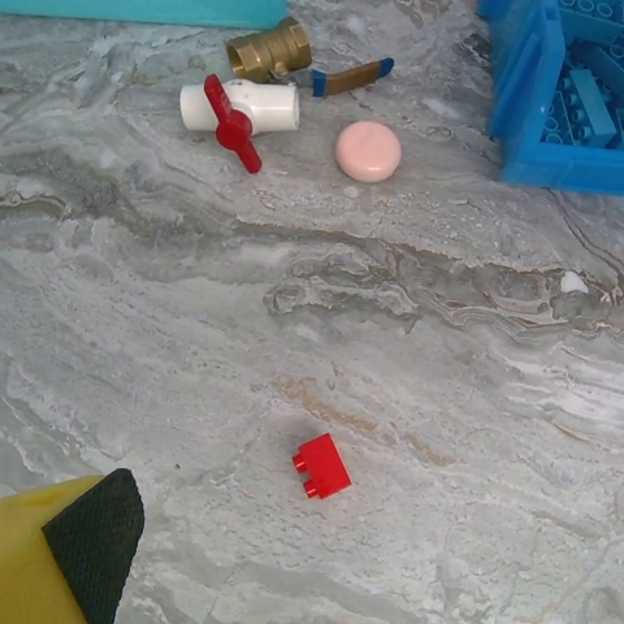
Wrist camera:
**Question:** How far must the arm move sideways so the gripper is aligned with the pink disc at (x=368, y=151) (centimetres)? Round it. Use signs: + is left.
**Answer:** 1

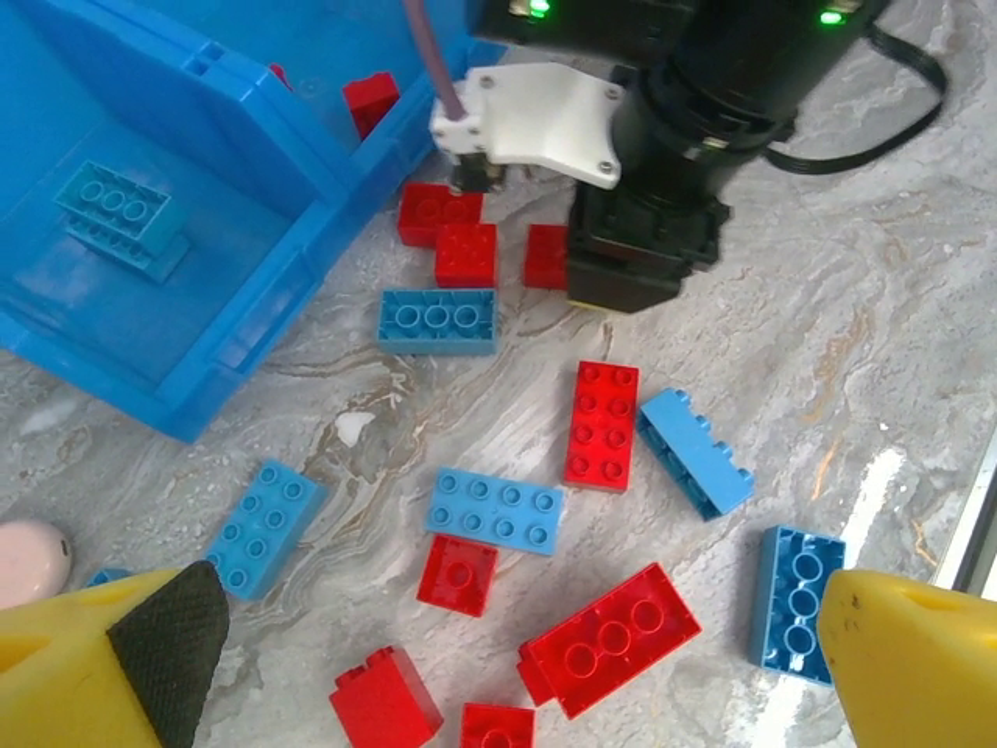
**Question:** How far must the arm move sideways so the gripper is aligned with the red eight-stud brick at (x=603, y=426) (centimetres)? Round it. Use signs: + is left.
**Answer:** -5

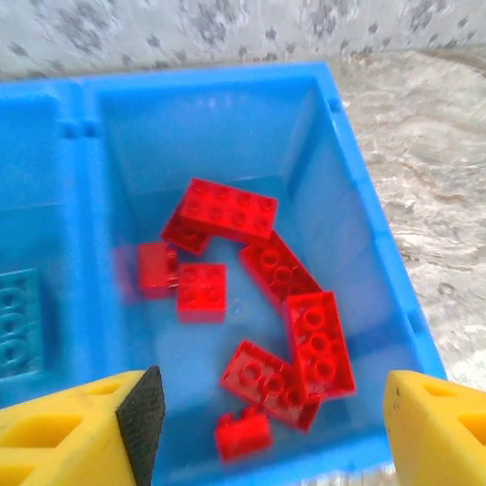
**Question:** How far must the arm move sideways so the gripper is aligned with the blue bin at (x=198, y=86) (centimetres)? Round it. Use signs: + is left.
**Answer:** 4

